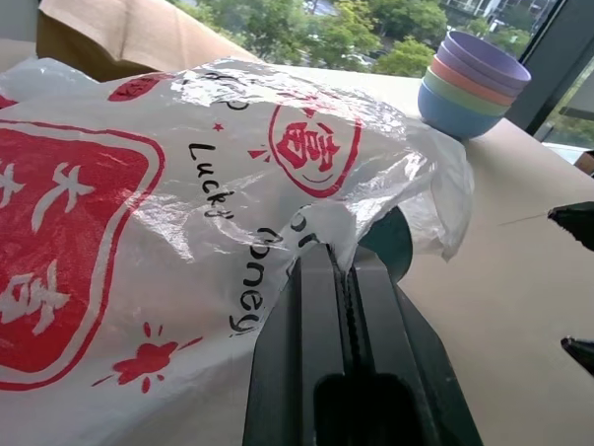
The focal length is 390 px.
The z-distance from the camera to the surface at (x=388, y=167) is 13 centimeters.
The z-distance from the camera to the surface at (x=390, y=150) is 14 centimeters.
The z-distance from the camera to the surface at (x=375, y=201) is 11 centimeters.
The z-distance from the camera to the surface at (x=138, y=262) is 10 centimeters.
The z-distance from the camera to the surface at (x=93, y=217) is 10 centimeters.
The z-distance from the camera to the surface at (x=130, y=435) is 9 centimeters.
